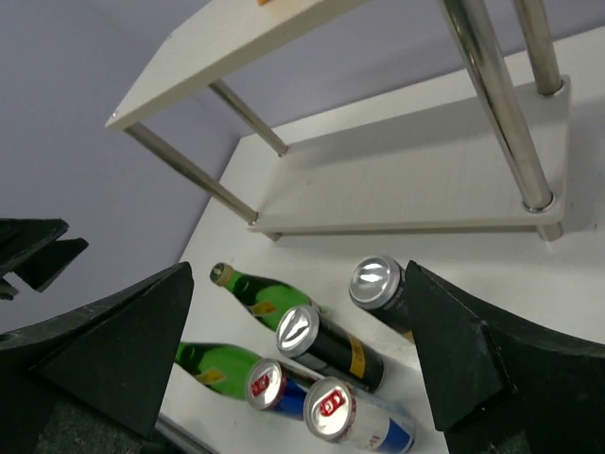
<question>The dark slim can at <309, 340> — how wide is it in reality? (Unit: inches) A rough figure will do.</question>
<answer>2</answer>
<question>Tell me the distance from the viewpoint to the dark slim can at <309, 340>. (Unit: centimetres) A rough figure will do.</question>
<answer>36</answer>
